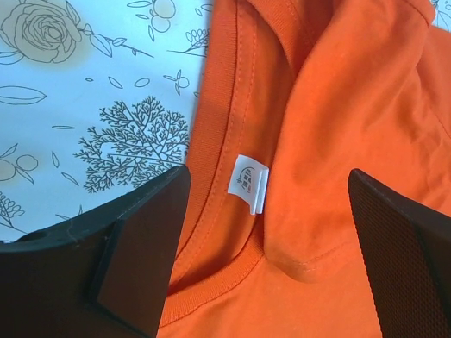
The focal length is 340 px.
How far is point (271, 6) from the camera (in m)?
0.164
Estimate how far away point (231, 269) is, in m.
0.207
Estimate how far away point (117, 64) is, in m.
0.158
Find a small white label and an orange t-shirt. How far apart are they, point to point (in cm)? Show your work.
Small white label: at (250, 176), depth ≈ 19.6 cm
Orange t-shirt: at (332, 78), depth ≈ 18.6 cm
Difference in the image plane ≈ 7.1 cm
Depth difference = 19.6 - 18.6 = 1.0 cm
Total distance = √(difference in the image plane² + depth difference²) = √(7.1² + 1.0²) = 7.2 cm
